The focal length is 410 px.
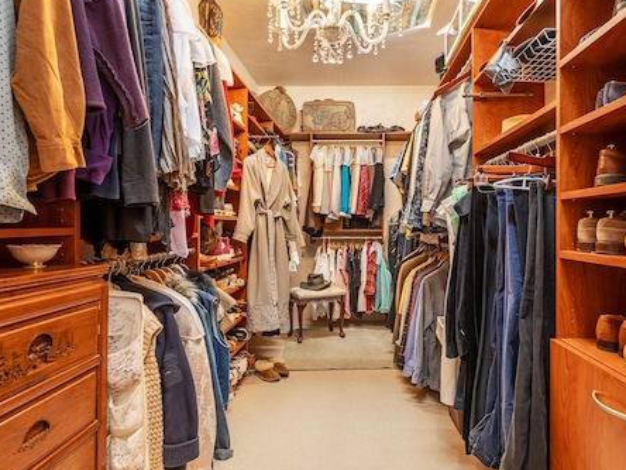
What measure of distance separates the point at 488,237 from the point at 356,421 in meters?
1.37

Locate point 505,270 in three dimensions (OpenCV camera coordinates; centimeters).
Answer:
(61, 11, 125)

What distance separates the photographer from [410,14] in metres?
2.83

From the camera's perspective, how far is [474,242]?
1.42 m

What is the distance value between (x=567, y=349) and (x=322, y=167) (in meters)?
3.40

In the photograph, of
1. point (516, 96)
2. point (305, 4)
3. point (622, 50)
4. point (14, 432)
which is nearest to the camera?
point (14, 432)

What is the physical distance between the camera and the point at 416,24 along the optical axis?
116 inches

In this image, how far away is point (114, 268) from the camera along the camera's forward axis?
1.50 metres

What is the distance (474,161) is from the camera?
2001mm

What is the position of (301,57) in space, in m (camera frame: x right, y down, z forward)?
(-0.09, -1.57, 3.69)

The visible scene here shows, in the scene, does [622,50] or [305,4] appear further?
[305,4]

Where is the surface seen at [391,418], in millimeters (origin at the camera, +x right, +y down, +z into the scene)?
(441, 1018, 2262)

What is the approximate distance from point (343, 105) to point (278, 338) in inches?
97.1

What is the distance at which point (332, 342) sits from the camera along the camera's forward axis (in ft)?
12.3

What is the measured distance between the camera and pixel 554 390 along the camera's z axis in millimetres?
1105

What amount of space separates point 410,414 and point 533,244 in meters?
1.49

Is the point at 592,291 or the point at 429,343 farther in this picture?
the point at 429,343

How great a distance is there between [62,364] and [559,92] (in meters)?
1.46

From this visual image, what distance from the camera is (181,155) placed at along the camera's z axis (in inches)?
51.4

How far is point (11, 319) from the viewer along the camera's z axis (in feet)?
2.62

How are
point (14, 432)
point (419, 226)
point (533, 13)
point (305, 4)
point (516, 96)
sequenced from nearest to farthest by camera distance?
1. point (14, 432)
2. point (533, 13)
3. point (516, 96)
4. point (419, 226)
5. point (305, 4)

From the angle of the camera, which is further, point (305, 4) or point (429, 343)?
point (305, 4)

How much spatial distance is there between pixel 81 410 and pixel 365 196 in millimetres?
3514
